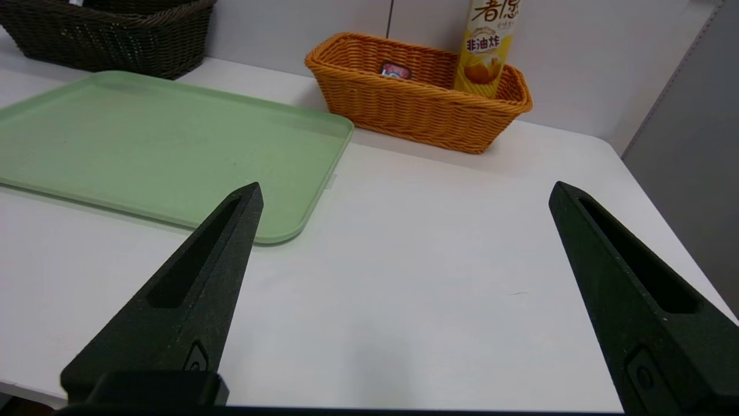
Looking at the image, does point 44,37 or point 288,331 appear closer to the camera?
point 288,331

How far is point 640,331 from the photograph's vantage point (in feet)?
0.243

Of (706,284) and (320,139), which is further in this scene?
(320,139)

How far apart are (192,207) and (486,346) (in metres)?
0.285

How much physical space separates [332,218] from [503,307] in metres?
0.176

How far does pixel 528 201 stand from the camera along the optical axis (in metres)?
0.443

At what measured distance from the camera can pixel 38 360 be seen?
0.226 m

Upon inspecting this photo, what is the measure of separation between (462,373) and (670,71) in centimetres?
59.4

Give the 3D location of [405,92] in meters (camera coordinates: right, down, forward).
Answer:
(0.040, -0.144, 0.456)

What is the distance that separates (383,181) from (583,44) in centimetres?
39.7

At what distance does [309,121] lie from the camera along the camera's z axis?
1.713 ft

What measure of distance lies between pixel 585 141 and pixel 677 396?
25.34 inches

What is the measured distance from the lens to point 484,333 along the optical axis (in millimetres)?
285

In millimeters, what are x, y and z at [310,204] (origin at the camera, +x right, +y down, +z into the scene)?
(-63, -6, 378)

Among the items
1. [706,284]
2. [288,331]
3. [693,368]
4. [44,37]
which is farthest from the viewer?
[44,37]

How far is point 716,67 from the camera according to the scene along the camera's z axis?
57.8cm

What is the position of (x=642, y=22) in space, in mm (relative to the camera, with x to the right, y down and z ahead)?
(388, -270, 532)

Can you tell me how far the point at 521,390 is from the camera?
0.828 feet

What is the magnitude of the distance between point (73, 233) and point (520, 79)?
0.551m

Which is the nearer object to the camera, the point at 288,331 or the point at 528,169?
the point at 288,331

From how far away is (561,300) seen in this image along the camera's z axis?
0.324 meters

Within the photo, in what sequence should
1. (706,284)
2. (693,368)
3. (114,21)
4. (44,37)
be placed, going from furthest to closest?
(44,37) > (114,21) > (706,284) > (693,368)

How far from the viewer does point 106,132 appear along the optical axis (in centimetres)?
43.0
